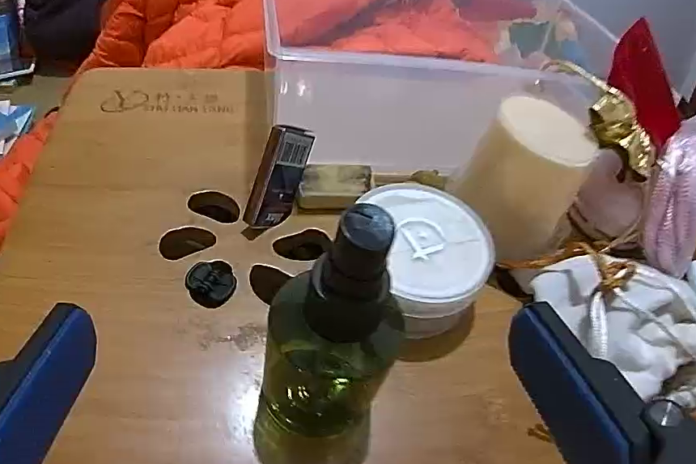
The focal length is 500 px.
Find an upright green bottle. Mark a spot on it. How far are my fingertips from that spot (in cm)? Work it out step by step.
Where the fingertips would meet: at (302, 294), depth ≈ 13.1 cm
Upright green bottle: at (328, 355), depth ≈ 12.4 cm
Ahead = object depth - fingertip depth = 12.4 - 13.1 = -0.7 cm
Right of the fingertips ≈ 0.7 cm
Down from the fingertips ≈ 1.5 cm
Straight-line distance = √(ahead² + right² + down²) = √((-0.7)² + 0.7² + 1.5²) = 1.8 cm
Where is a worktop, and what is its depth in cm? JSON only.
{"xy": [159, 453], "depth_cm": 14.6}
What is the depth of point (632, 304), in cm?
16.2
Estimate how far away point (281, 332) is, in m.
0.130
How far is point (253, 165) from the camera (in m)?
0.268
